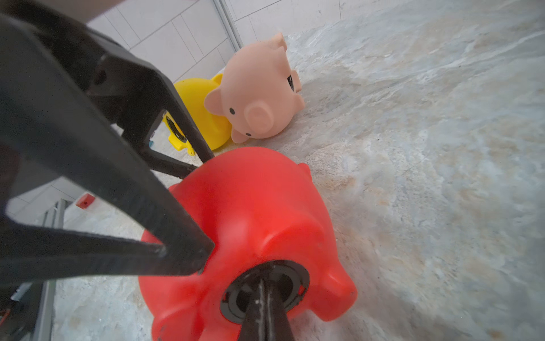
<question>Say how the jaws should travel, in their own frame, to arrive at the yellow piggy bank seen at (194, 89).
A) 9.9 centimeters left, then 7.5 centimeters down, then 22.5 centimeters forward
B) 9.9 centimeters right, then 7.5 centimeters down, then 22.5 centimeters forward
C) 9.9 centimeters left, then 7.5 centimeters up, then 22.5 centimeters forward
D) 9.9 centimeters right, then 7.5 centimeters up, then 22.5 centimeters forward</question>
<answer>C)</answer>
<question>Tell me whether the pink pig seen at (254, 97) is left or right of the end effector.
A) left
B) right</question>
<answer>A)</answer>
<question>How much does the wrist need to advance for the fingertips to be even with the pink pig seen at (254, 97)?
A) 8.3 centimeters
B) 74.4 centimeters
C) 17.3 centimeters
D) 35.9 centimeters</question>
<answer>C)</answer>
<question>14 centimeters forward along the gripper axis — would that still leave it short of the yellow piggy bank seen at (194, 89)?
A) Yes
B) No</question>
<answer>A)</answer>
